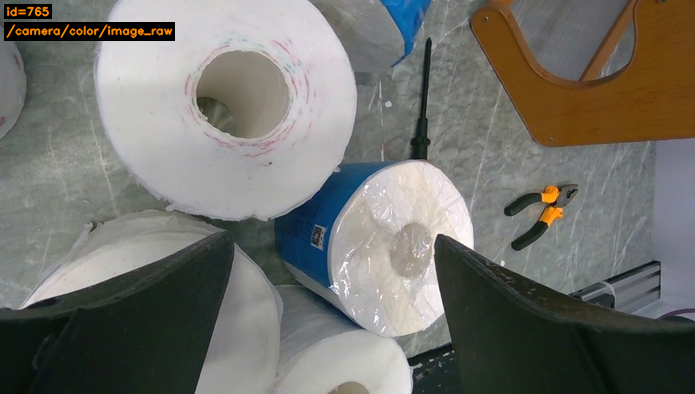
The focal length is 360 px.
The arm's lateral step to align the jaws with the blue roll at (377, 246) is 2.4 centimeters to the right.
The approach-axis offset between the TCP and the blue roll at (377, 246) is 2.9 centimeters.
